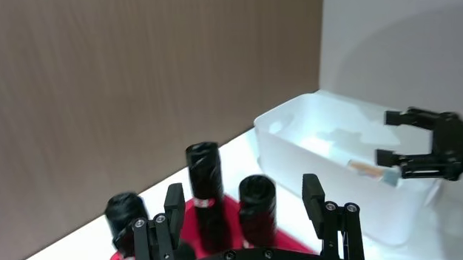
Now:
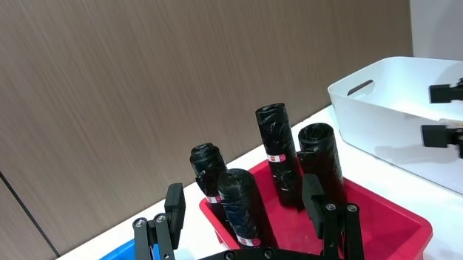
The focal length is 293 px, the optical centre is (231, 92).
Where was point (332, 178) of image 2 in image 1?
[268, 235]
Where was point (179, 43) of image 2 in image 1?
[96, 57]
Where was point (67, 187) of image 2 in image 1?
out of view
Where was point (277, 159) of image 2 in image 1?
[205, 203]
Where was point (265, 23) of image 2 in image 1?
[196, 44]
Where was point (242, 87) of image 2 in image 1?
[163, 111]
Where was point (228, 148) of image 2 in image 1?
[140, 178]
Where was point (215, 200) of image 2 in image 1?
out of view
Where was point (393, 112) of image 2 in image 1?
[317, 157]
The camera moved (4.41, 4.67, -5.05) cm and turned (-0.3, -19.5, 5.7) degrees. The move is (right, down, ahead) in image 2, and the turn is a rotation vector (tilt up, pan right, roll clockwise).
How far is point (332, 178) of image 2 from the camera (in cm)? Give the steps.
Same point in image 1: (268, 235)
Lens distortion: small
With the camera's turn undone = (268, 235) rotated by (0.3, 19.5, -5.7) degrees = (395, 240)
Disparity in x = 395 - 332 = 63 px
Pixels from centre = 395 - 231 = 164 px
Depth = (focal length · move right - pixels from centre · move ahead) / disparity = (293 · 4.41 - 164 · (-5.05)) / 63 = (1292.13 - (-828.2)) / 63 = 2120.33 / 63 = 33.7 cm
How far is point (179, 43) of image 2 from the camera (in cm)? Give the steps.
Same point in image 1: (96, 57)
Lens distortion: small
With the camera's turn undone = (96, 57) rotated by (0.3, 19.5, -5.7) degrees = (201, 66)
Disparity in y = 66 - 43 = 23 px
Pixels from centre = 66 - 92 = -26 px
Depth = (focal length · move down - pixels from centre · move ahead) / disparity = (293 · 4.67 - (-26) · (-5.05)) / 23 = (1368.31 - 131.3) / 23 = 1237.01 / 23 = 53.8 cm
